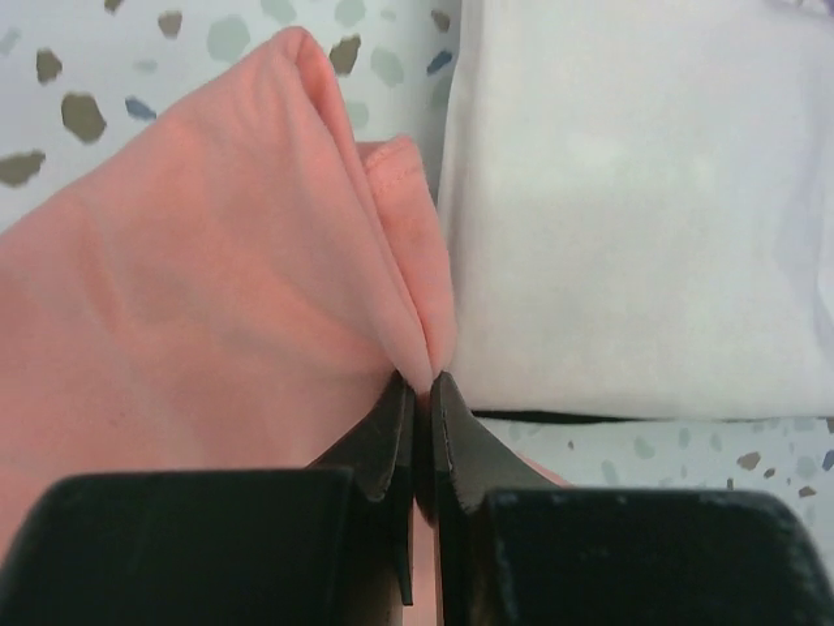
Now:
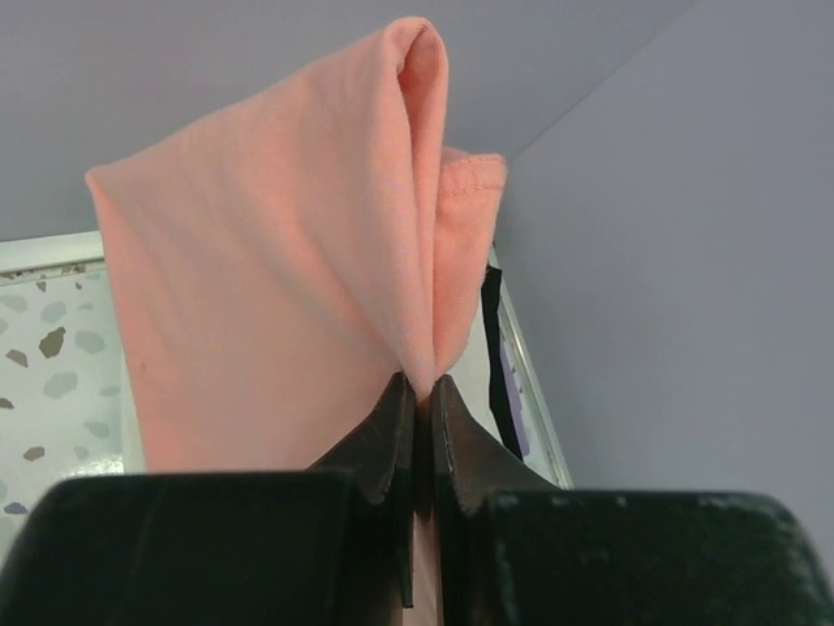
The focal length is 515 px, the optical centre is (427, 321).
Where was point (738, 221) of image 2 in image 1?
out of view
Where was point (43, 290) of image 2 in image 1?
out of view
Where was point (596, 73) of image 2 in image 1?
out of view
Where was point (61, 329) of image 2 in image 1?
[359, 36]
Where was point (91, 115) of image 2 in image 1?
out of view
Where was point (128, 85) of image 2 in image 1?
out of view
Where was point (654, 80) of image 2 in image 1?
out of view
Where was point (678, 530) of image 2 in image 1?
on the gripper
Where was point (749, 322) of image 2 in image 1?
out of view
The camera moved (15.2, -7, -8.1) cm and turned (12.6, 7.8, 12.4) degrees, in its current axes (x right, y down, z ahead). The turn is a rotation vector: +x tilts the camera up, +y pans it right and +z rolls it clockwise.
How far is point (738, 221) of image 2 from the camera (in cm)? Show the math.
Same point in image 1: out of view, so can't triangulate
Depth by eye ≈ 33.6 cm
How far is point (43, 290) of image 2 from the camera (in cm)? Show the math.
Same point in image 1: out of view, so can't triangulate
Depth by eye ≈ 33.0 cm
